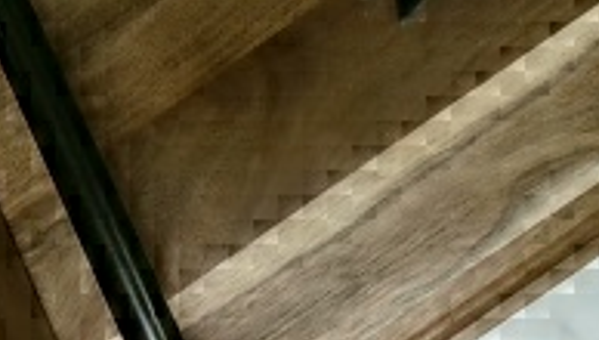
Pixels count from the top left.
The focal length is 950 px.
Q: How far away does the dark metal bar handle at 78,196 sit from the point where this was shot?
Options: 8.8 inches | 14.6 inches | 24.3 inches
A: 14.6 inches
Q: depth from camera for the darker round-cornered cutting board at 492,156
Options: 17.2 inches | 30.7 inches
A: 17.2 inches
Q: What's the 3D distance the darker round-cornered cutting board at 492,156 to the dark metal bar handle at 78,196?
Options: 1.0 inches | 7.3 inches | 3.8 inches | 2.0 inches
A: 7.3 inches
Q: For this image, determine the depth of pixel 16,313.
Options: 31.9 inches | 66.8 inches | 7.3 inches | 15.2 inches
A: 15.2 inches
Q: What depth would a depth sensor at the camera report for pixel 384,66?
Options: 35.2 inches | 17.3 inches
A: 17.3 inches
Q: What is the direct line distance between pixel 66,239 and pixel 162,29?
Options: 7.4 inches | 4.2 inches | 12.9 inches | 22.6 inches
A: 4.2 inches
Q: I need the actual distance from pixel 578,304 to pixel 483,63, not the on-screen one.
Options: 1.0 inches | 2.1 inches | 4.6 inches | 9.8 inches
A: 4.6 inches
